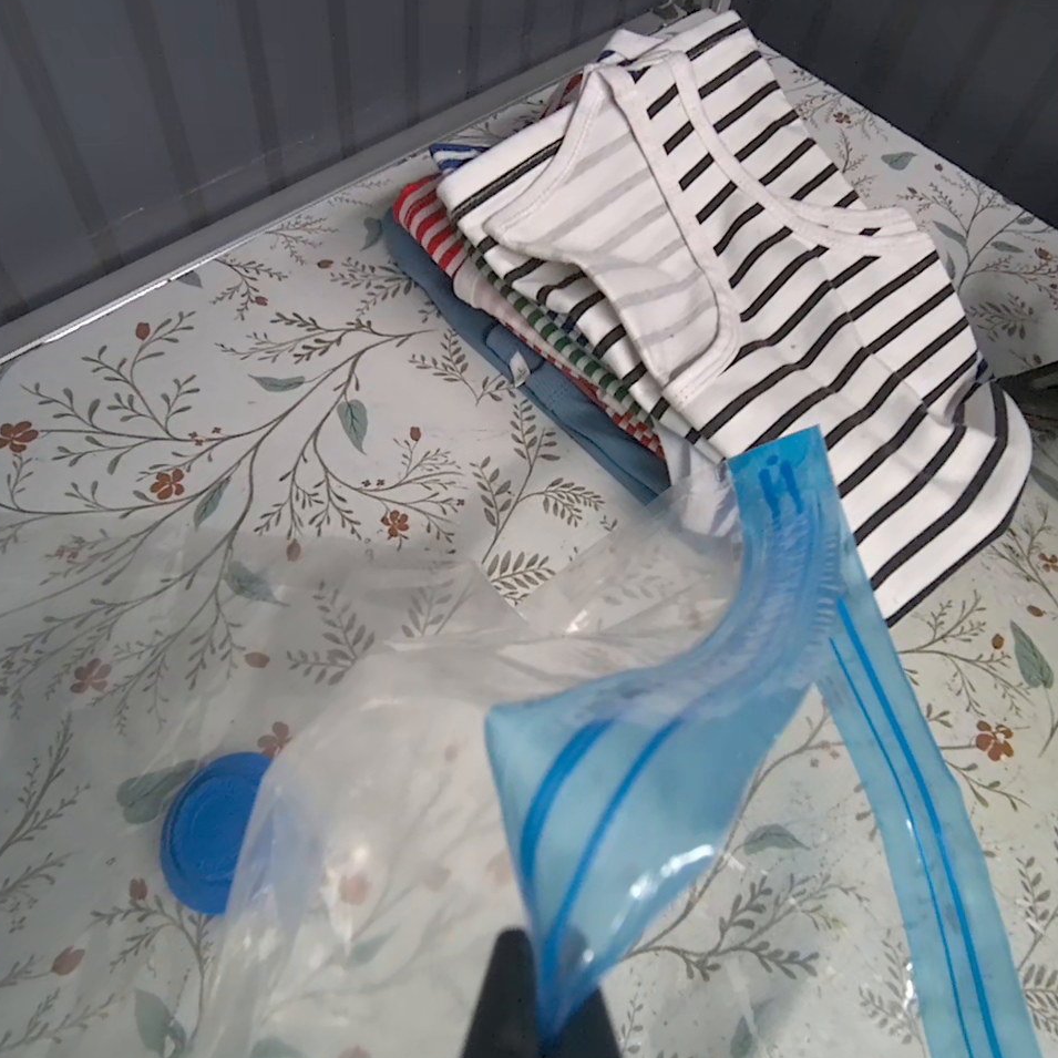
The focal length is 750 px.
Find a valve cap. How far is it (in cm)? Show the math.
Pixel: (215, 831)
Opposite edges: (165, 813), (244, 837)
Apparent size = sqrt((244 - 165)^2 + (837 - 813)^2) = 83 px
Real size: about 3.1 cm
Depth = focal length * real size / apparent size = 750 * 3.1 / 83 = 28.0 cm
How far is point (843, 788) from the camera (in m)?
0.317
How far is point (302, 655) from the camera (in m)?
0.314
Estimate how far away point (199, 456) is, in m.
0.354
